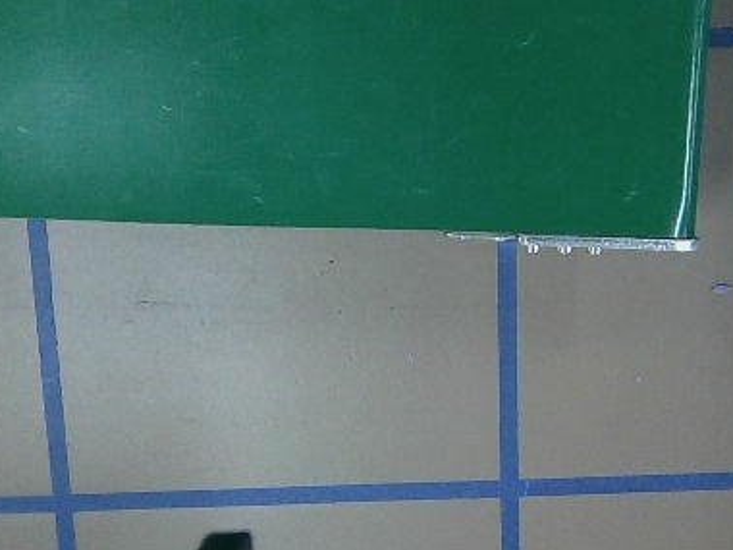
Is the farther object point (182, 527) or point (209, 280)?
point (182, 527)

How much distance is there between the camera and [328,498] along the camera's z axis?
504 mm

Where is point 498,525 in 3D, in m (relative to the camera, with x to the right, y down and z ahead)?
(0.073, 0.138, 0.499)

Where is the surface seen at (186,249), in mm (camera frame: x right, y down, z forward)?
(-93, -14, 478)

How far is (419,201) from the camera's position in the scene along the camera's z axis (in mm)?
390

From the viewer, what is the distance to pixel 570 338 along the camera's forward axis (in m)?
0.471

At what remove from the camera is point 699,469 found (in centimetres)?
48.2

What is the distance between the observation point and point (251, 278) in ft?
1.571

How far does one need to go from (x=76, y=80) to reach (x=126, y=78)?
0.022 metres

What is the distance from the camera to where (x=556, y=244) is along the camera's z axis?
1.275 ft

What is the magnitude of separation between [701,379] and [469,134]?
0.199 m

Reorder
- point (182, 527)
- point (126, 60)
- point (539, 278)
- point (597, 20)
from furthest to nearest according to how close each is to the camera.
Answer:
1. point (182, 527)
2. point (539, 278)
3. point (126, 60)
4. point (597, 20)

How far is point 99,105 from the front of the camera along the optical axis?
39.8 centimetres

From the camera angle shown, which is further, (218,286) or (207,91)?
(218,286)

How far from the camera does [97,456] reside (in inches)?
20.03

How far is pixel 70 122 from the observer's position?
1.315 ft

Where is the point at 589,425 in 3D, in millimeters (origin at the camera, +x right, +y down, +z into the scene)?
(121, 82, 481)

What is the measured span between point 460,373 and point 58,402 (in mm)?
215

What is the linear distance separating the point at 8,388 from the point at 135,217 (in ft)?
0.521

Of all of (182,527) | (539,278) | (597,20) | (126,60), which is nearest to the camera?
(597,20)

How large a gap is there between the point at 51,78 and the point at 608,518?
1.185 feet

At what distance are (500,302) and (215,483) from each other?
185mm

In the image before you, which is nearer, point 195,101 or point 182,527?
point 195,101
